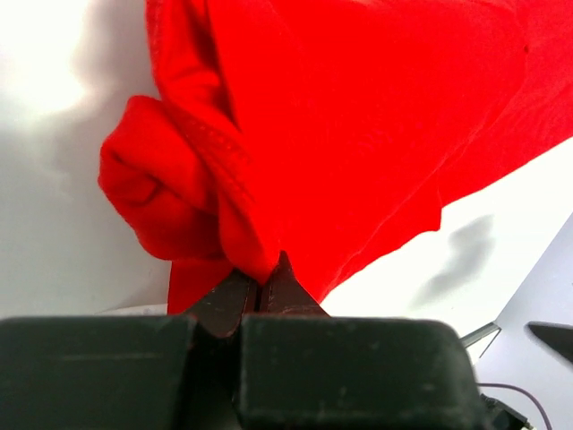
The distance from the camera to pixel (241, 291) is 4 inches.
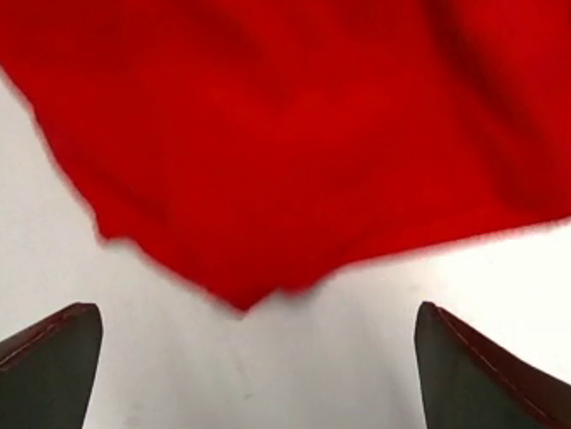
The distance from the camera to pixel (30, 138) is 12 inches.
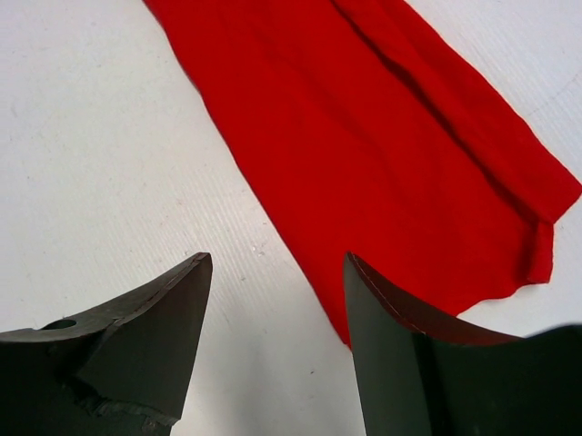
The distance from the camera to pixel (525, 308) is 10 inches.
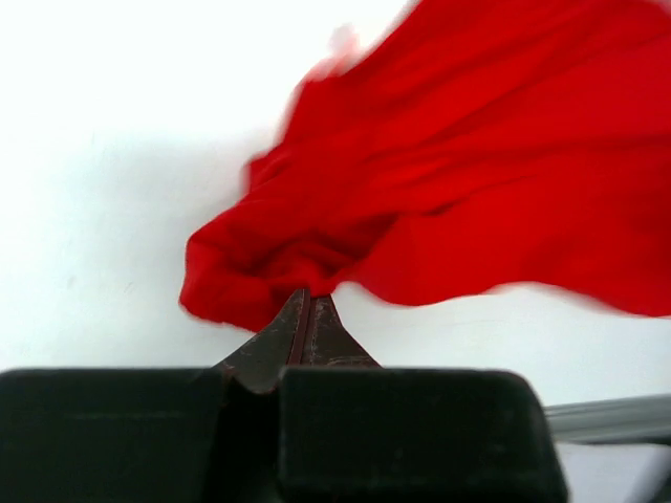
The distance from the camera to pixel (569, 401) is 14 inches.
